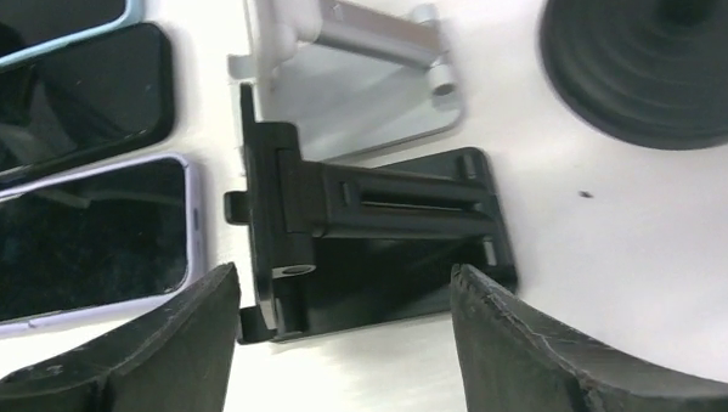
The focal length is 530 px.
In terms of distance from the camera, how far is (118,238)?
25.3 centimetres

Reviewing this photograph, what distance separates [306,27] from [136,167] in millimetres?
126

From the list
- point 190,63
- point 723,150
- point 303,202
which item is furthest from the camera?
point 190,63

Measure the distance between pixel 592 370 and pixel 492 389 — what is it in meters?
0.035

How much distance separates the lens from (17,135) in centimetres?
28.5

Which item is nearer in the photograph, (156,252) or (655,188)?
(655,188)

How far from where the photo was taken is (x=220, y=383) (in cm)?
12.4

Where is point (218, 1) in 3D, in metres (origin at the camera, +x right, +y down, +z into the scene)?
(-0.084, -0.117, 0.299)

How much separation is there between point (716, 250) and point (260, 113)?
18.4 centimetres

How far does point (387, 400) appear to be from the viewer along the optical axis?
216 mm

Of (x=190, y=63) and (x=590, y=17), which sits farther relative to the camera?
(x=190, y=63)

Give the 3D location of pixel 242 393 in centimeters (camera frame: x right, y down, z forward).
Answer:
(-5.4, 8.3, 22.9)

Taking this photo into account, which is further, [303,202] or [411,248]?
[411,248]

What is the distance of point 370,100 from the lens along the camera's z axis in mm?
259

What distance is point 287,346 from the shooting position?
0.758ft

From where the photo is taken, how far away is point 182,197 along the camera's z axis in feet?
0.827

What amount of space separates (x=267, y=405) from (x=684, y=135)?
8.22 inches

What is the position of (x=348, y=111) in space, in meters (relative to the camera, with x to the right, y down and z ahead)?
(-0.008, -0.047, 0.260)

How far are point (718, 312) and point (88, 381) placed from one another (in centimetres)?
22.1

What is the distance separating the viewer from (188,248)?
243mm

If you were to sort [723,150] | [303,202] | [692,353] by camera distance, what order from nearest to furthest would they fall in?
[303,202] → [692,353] → [723,150]

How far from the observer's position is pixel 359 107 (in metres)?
0.259

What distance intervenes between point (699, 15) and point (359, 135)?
15.0 centimetres
